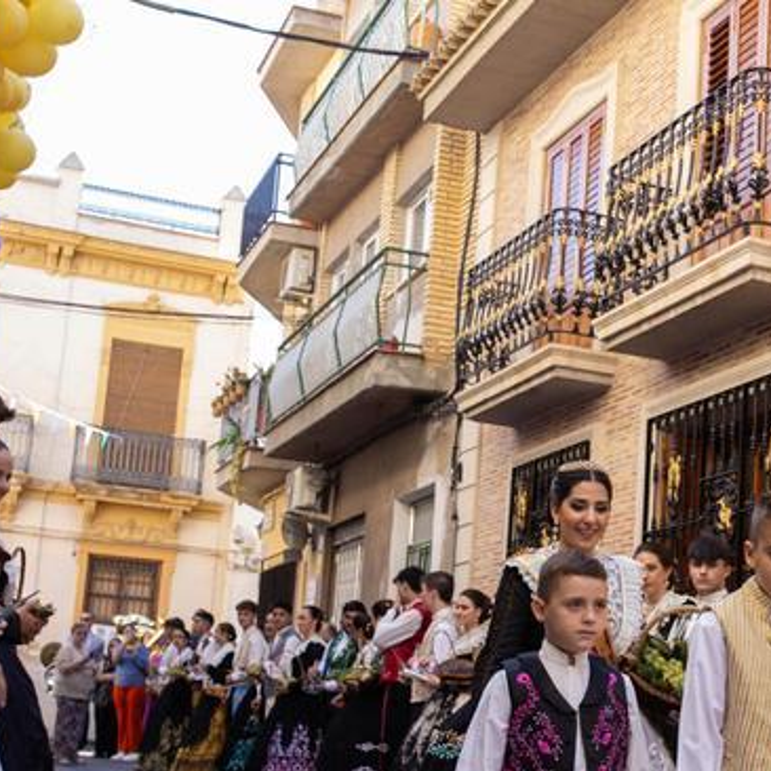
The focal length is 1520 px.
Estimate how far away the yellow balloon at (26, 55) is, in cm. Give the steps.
Edge pixels: (0, 57), (57, 57)
True span: about 31.1 cm
Span in pixels = 57 - 0 = 57 px
Distance = focal length * true span / span in pixels = 1520 * 31.1 / 57 = 829.3 cm
